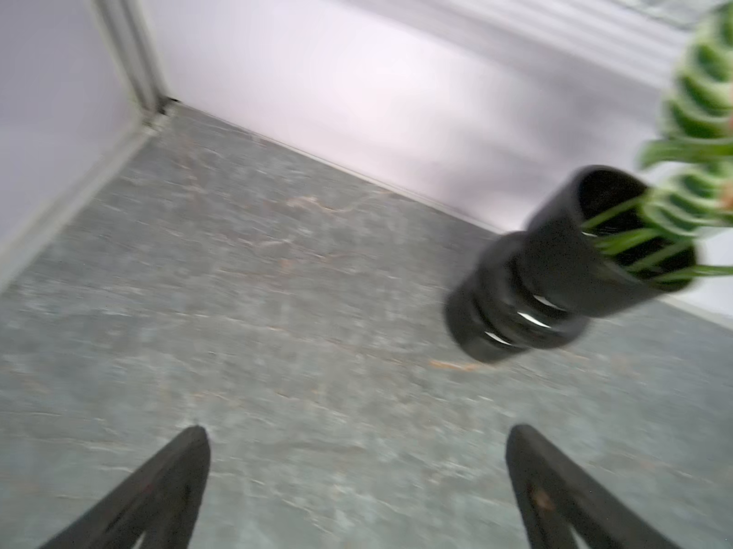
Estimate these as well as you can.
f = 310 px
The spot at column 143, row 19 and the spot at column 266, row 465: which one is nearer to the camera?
the spot at column 266, row 465
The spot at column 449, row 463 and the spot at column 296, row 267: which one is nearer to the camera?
the spot at column 449, row 463
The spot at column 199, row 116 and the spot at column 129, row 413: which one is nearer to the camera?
the spot at column 129, row 413
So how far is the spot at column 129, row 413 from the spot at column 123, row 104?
363 millimeters
